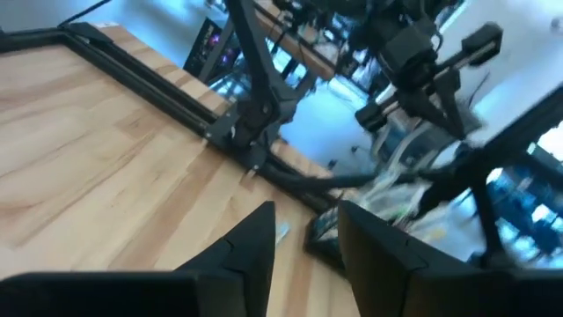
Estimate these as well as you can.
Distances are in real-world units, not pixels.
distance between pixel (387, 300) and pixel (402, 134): 241 cm
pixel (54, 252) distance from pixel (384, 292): 34 cm
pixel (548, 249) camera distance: 340 cm
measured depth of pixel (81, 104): 44 cm
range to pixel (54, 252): 29 cm
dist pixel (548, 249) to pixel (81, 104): 473 cm
